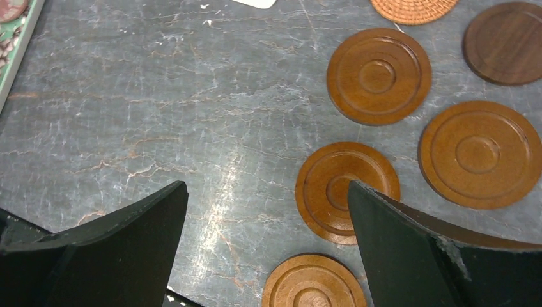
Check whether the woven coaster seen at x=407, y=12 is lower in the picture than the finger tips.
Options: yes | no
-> no
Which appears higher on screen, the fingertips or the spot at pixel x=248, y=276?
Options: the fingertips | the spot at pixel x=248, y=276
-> the fingertips
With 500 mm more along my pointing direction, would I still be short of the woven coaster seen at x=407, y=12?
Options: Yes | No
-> No
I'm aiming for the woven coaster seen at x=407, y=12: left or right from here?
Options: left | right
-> right
